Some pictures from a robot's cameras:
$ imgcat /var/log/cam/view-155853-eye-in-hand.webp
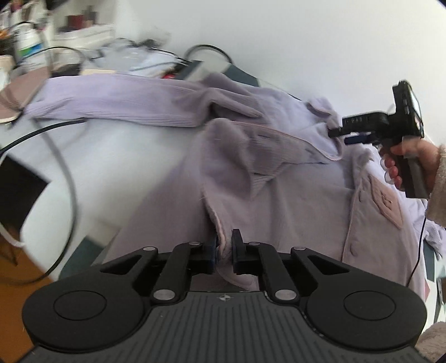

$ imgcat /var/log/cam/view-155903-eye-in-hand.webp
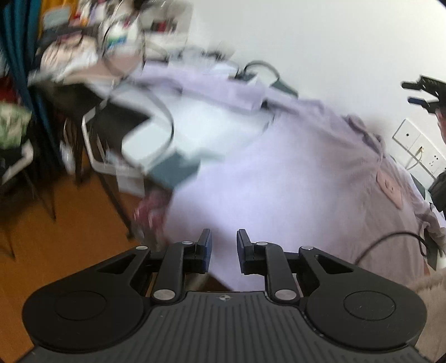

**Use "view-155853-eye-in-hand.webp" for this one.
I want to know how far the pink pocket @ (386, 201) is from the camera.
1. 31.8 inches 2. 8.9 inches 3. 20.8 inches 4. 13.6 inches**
4

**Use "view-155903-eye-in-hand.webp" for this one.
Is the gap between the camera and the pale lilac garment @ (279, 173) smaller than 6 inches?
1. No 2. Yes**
1

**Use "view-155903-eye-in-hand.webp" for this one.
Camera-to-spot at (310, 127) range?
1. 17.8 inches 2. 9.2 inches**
1

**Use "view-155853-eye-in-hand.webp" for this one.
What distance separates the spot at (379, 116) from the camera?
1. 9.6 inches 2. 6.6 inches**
1

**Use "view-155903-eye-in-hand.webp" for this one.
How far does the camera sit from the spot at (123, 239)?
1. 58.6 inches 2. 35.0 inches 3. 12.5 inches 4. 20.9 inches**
2

